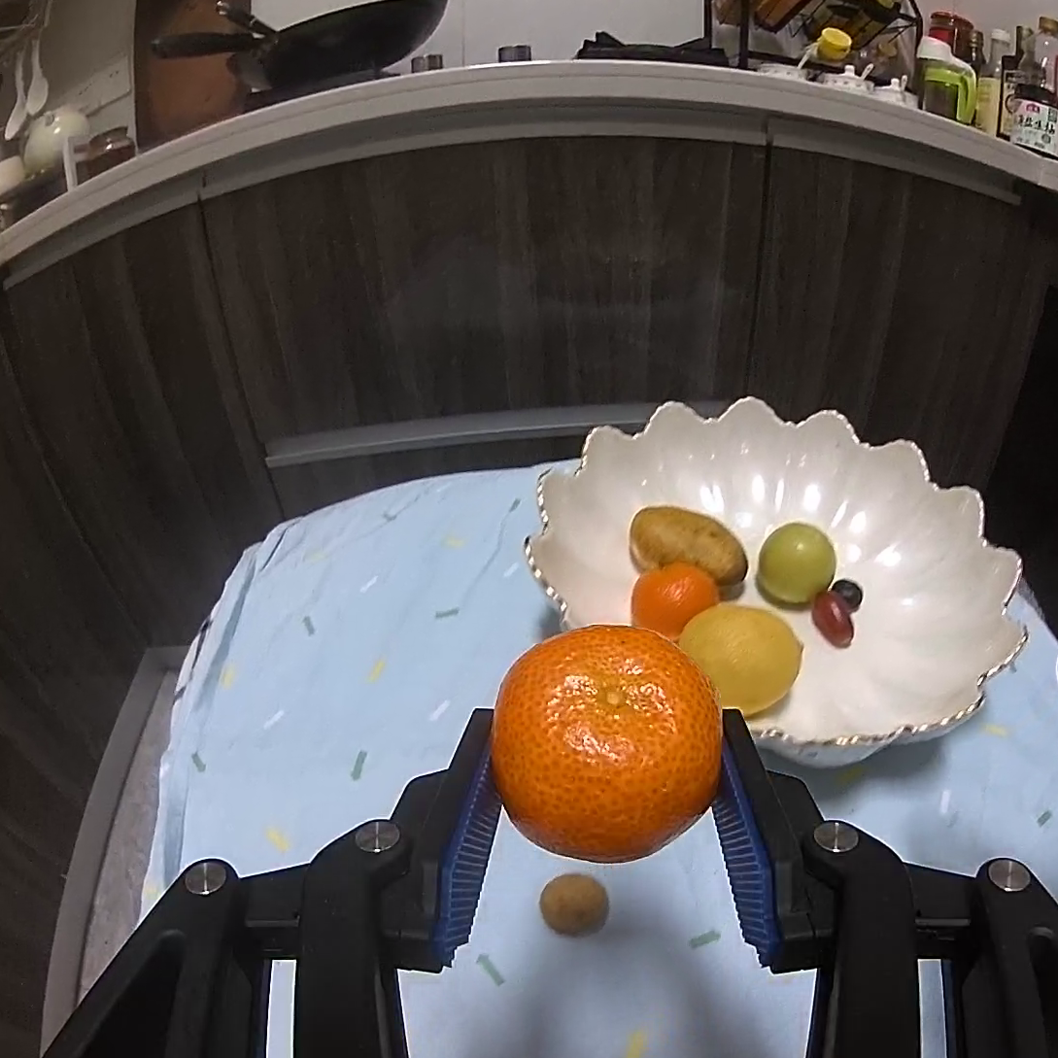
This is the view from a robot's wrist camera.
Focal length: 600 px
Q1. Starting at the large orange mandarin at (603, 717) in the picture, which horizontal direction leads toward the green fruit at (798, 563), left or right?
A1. right

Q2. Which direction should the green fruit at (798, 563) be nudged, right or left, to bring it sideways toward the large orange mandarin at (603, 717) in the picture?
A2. left

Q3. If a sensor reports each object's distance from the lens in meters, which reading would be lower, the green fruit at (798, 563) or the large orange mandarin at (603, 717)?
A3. the large orange mandarin

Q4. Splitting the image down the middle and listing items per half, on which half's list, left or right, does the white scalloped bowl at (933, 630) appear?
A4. right

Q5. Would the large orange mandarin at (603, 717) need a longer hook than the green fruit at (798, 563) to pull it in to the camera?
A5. no

